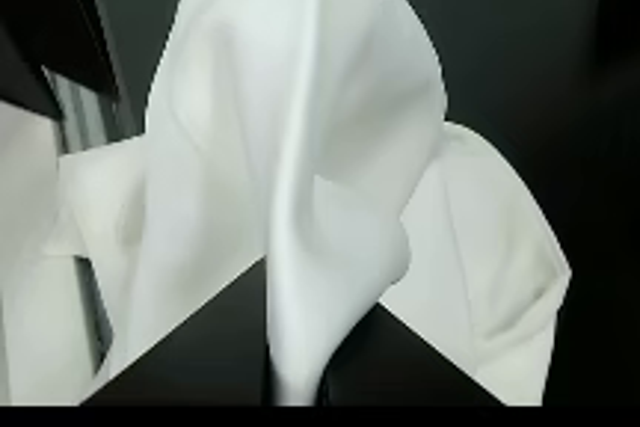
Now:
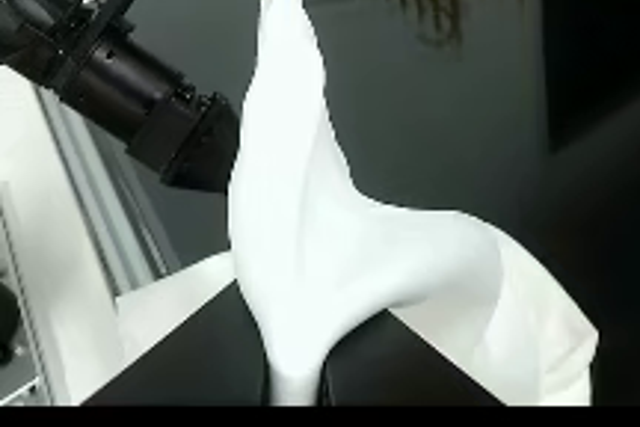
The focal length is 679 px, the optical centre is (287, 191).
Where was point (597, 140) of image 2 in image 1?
[629, 53]
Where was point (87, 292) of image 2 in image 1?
[34, 139]
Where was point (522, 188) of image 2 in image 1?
[528, 96]
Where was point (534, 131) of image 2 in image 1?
[558, 33]
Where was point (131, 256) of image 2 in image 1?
[87, 108]
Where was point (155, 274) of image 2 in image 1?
[108, 131]
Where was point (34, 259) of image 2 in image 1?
out of view
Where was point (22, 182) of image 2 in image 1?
out of view
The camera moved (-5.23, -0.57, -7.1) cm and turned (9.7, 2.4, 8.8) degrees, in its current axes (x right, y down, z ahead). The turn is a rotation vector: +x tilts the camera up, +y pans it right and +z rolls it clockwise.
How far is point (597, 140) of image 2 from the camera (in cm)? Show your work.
Same point in image 1: (629, 53)
Lens distortion: small
With the camera's turn undone = (629, 53) rotated by (-9.7, -2.4, -8.8) degrees = (571, 125)
Parallax in x = 571 − 597 = -26 px
Pixels from centre = 571 − 287 = 284 px
Depth = (focal length × move right − pixels from centre × move ahead) / parallax = (679 × (-5.23) − 284 × (-7.1)) / (-26) = (-3551.17 − (-2016.4)) / (-26) = -1534.77 / (-26) = 59.0 cm
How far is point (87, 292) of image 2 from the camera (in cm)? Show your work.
Same point in image 1: (34, 139)
Lens distortion: small
With the camera's turn undone = (34, 139) rotated by (-9.7, -2.4, -8.8) degrees = (3, 296)
Parallax in x = 3 − 87 = -84 px
Pixels from centre = 3 − 287 = -284 px
Depth = (focal length × move right − pixels from centre × move ahead) / parallax = (679 × (-5.23) − (-284) × (-7.1)) / (-84) = (-3551.17 − 2016.4) / (-84) = -5567.57 / (-84) = 66.3 cm
